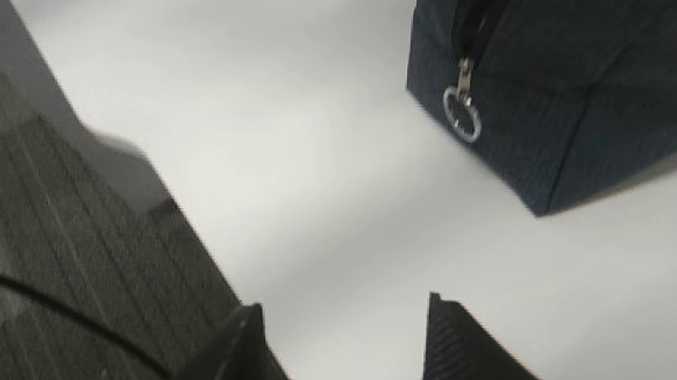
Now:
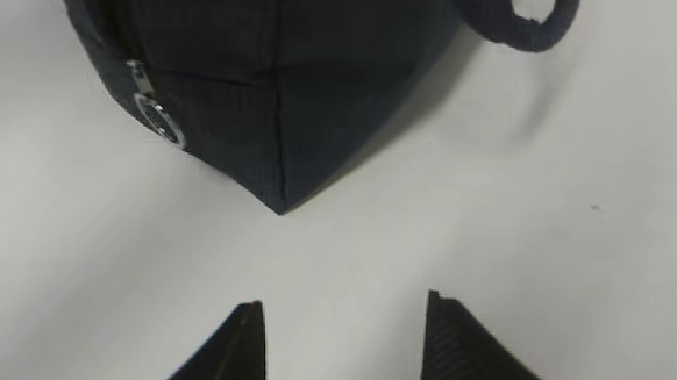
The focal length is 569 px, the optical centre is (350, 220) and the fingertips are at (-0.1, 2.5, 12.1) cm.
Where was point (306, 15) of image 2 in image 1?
[658, 46]
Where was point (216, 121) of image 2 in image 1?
[516, 123]
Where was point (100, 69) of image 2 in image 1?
[419, 63]
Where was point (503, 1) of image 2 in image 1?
out of view
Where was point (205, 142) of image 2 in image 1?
[491, 139]
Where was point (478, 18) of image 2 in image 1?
out of view
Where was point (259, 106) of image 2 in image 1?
[562, 117]
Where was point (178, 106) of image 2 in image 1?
[485, 104]
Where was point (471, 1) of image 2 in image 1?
out of view
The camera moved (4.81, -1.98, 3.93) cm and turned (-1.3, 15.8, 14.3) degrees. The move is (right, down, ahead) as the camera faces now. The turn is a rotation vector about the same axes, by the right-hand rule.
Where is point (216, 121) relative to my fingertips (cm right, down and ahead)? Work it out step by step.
In image 1: (516, 123)
Lens distortion: small
Without the rotation = (516, 123) rotated by (1.3, -15.8, -14.3) degrees = (327, 96)
Disparity in x = 327 - 216 = 111 px
Pixels from centre = 327 - 350 = -23 px
Depth = (focal length · move right - pixels from centre · move ahead) / disparity = (569 · 4.81 - (-23) · 3.93) / 111 = (2736.89 - (-90.39)) / 111 = 2827.28 / 111 = 25.5 cm
Right of the camera = (x - centre x) · depth / focal length = (216 - 350) · 25.5 / 569 = -6.0 cm
Down from the camera = (y - centre y) · depth / focal length = (121 - 220) · 25.5 / 569 = -4.4 cm
From the fingertips = (right, down, depth) - fingertips = (-6.0, -4.4, 25.5) - (-0.1, 2.5, 12.1) = (-5.9, -6.9, 13.4) cm
If I closed now, would that point be between the fingertips? no
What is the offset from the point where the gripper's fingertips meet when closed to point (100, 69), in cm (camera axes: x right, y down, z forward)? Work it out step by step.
In image 1: (419, 63)
Lens distortion: small
Without the rotation = (419, 63) rotated by (1.3, -15.8, -14.3) degrees = (219, 54)
Disparity in x = 219 - 100 = 119 px
Pixels from centre = 219 - 350 = -131 px
Depth = (focal length · move right - pixels from centre · move ahead) / disparity = (569 · 4.81 - (-131) · 3.93) / 119 = (2736.89 - (-514.83)) / 119 = 3251.72 / 119 = 27.3 cm
Right of the camera ≈ -11.9 cm
Down from the camera ≈ -7.2 cm
From the fingertips = (right, down, depth) - fingertips = (-11.9, -7.2, 27.3) - (-0.1, 2.5, 12.1) = (-11.8, -9.7, 15.2) cm
If I closed now, would that point be between the fingertips? no
